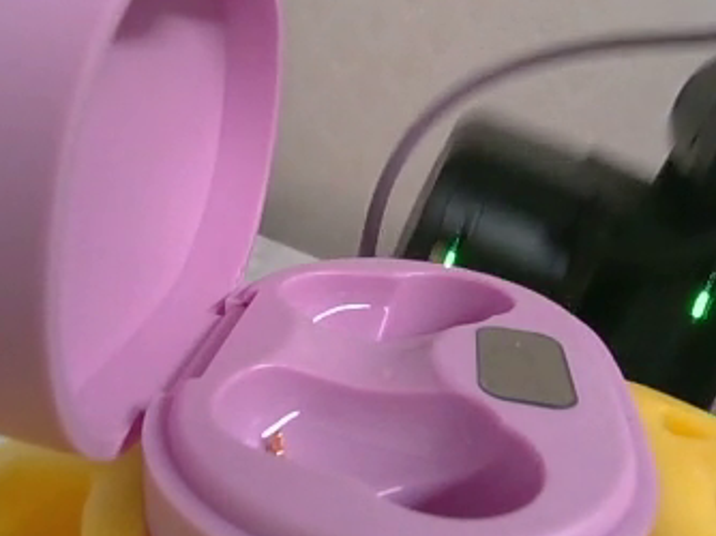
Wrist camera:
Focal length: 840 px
point-to-point distance the charging case at (399, 455)–the spot at (449, 281) - 0.029 metres
the charging case at (399, 455) range from camera - 0.065 metres
deeper object, the spot at (627, 371) vs the spot at (344, 455) - The spot at (627, 371)
the spot at (277, 234) camera distance - 0.940 metres
deeper of the spot at (449, 281) and the spot at (624, 526) - The spot at (449, 281)
